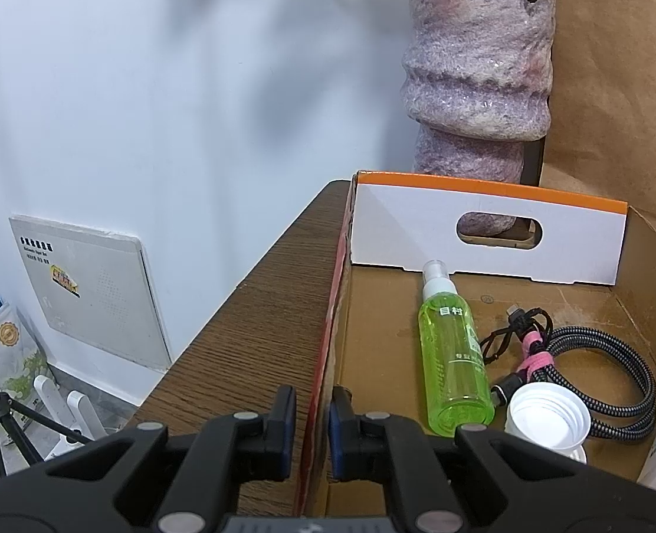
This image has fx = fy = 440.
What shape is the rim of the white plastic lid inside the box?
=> Round
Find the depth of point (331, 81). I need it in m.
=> 0.466
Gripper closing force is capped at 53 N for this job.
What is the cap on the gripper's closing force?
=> The closing force is capped at 53 N.
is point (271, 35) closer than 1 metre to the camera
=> Yes
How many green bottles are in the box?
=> Just one
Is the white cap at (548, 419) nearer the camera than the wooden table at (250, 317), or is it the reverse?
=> white cap
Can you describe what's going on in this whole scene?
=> A black two-fingered gripper is at the edge of an open cardboard box that sits on a dark wood-grain surface. Inside the box are a green bottle, a coiled hose-like cable with a pink tie, and white plastic caps. Behind it are a pale wall with a white panel and a mottled purplish column-like object.
